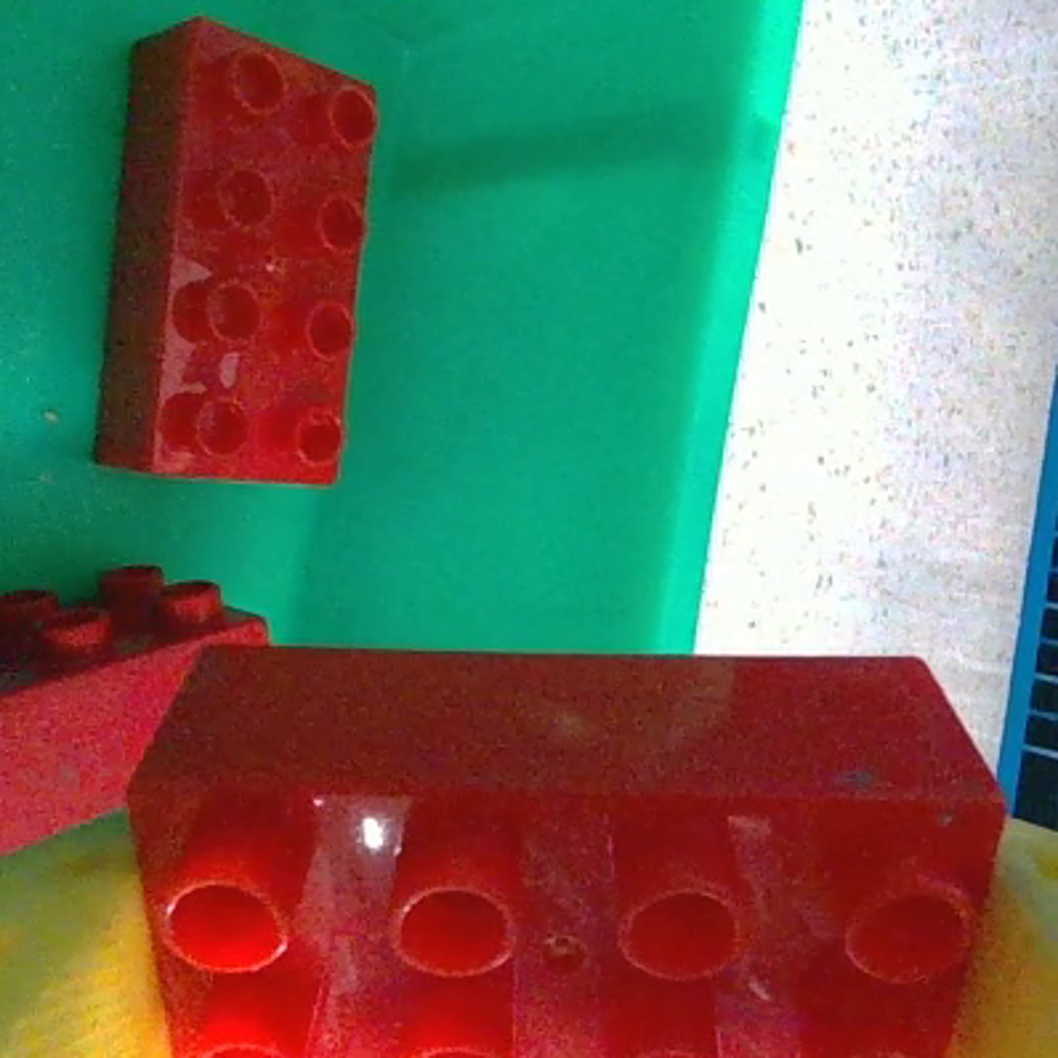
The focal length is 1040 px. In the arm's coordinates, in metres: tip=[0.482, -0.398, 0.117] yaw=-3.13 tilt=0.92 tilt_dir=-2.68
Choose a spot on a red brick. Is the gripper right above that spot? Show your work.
Red brick: pixel (562, 774)
Going straight down, the gripper lands at: (561, 873)
Offset right in the picture ≈ -0.014 m
Offset up in the picture ≈ 0.016 m
Picture right, in the arm's axes = (cos(yaw), sin(yaw)) = (cos(-3.13), sin(-3.13)) = (-1.000, -0.012)
Picture up, in the arm's axes = (-sin(yaw), cos(yaw)) = (0.012, -1.000)
Move = offset right × picture right + offset up × picture up = -0.014 × (-1.000, -0.012) + 0.016 × (0.012, -1.000) = (0.014, -0.016) m
New position = tip + move = (0.482, -0.398) + (0.014, -0.016) = (0.496, -0.414) m
Length of the move = √(0.014² + (-0.016)²) = 0.021 m
Lined up (within 0.02 m)? 0.021 ≥ 0.02, so no
